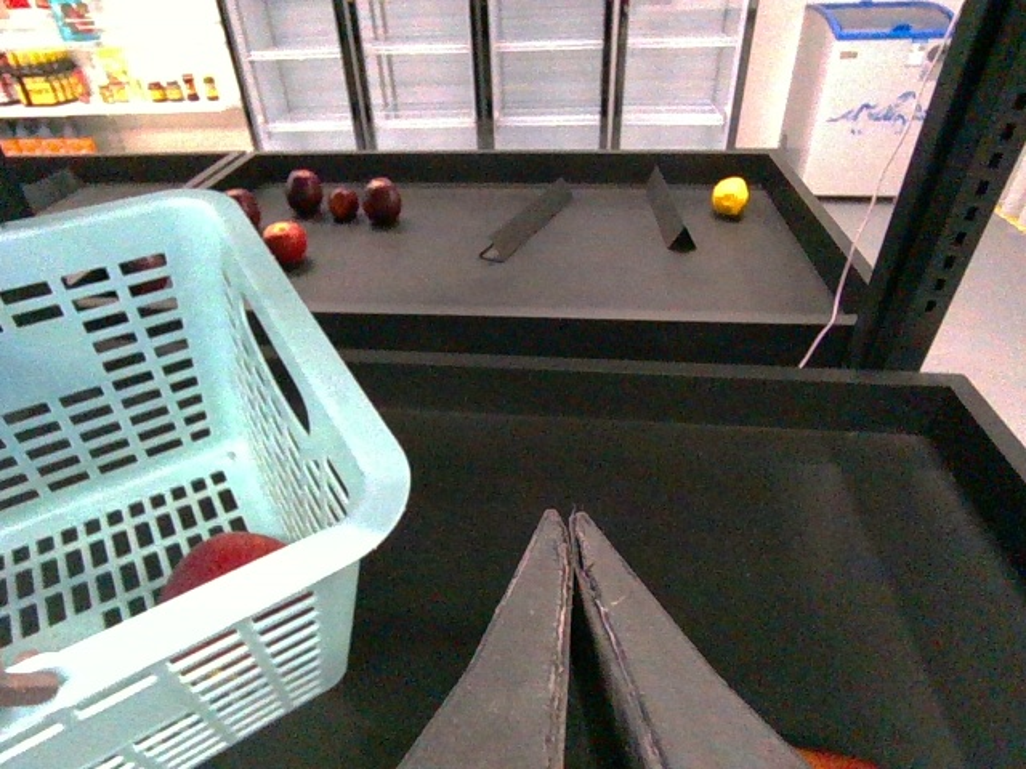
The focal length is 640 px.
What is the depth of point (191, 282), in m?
0.400
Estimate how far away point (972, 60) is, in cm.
54.4
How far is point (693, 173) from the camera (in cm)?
134.2
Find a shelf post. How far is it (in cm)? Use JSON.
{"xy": [946, 178], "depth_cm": 59.1}
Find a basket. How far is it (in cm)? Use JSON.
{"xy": [194, 321], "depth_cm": 41.4}
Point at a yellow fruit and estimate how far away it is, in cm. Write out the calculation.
Pixel: (730, 196)
Edges: (730, 177), (730, 220)
Apparent span = 220 - 177 = 43 px
Real span: about 8.2 cm
Depth = focal length * real span / apparent span = 640 * 8.2 / 43 = 122.0 cm
